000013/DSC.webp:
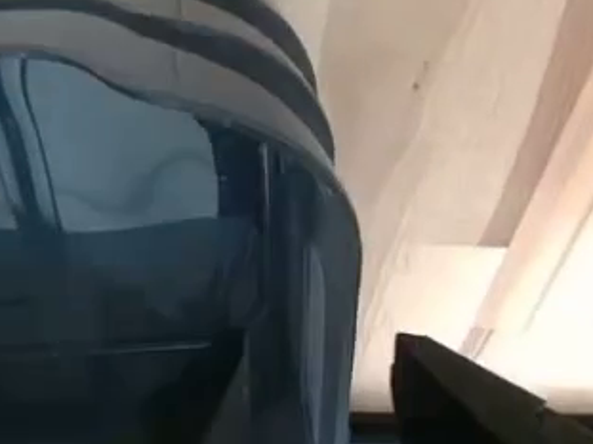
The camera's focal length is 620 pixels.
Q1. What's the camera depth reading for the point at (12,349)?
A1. 249 mm from the camera.

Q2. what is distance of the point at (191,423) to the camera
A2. Maybe 69 mm.

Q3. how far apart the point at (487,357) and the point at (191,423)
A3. Just about 279 mm.

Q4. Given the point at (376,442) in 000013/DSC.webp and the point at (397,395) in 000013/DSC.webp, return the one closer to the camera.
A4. That's the point at (397,395) in 000013/DSC.webp.

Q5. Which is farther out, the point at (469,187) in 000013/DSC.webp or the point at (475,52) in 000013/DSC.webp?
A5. The point at (469,187) in 000013/DSC.webp.

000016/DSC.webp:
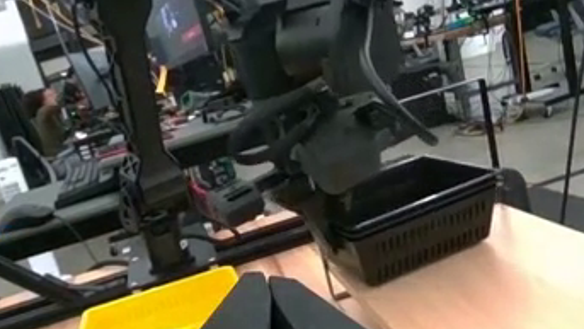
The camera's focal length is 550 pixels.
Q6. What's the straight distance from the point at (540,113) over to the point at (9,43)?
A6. About 4213 mm.

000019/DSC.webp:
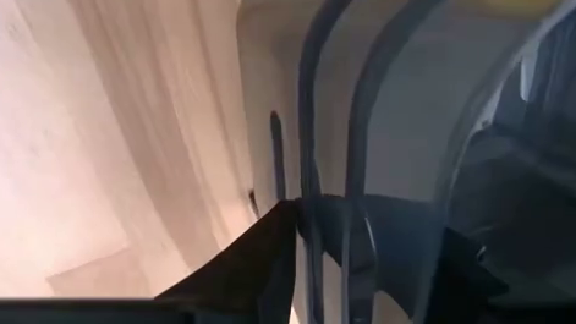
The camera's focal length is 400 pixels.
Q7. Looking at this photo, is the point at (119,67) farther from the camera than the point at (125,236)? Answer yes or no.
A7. No

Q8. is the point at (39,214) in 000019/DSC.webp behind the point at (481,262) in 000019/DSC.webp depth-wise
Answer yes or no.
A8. Yes

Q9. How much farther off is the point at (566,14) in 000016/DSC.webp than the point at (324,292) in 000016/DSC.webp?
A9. 3438 mm behind.

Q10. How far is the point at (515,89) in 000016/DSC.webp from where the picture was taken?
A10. Its depth is about 4308 mm.

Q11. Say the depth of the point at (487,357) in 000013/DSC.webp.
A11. About 321 mm from the camera.

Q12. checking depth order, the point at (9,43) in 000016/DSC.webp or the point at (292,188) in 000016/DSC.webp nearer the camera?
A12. The closer one is the point at (292,188) in 000016/DSC.webp.

